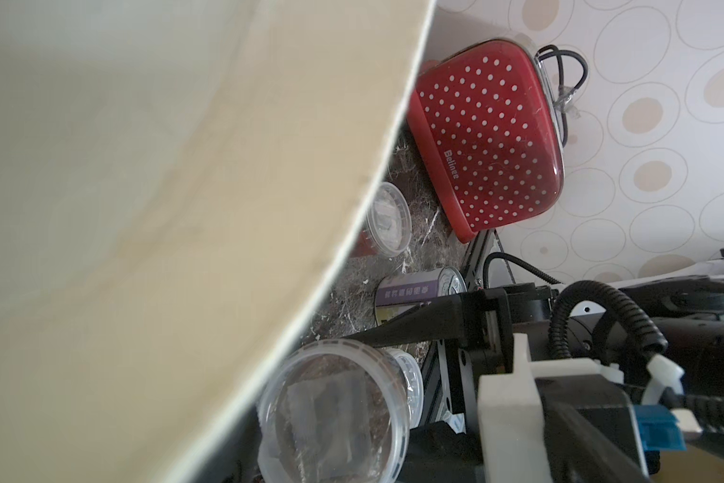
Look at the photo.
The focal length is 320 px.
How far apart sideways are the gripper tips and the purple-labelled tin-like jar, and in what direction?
right by 0.3 inches

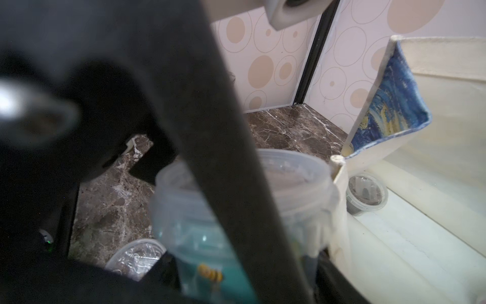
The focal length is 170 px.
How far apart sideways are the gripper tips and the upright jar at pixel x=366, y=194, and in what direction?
right by 8.8 inches

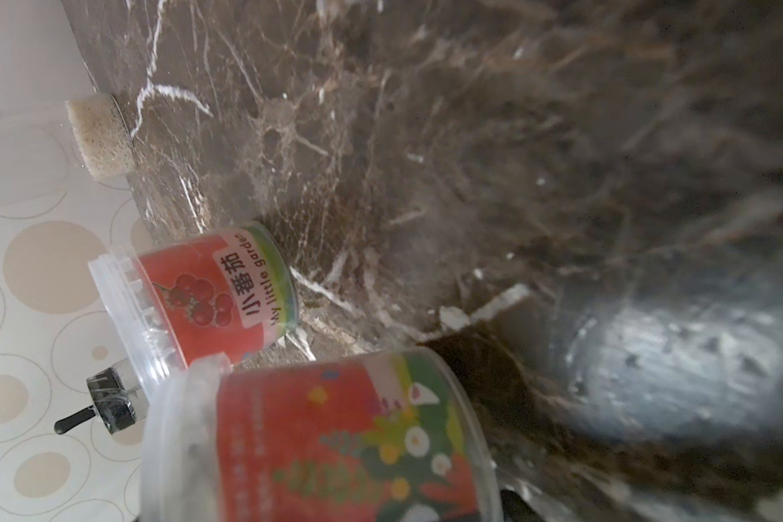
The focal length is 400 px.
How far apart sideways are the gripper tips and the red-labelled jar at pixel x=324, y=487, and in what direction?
left by 0.1 inches

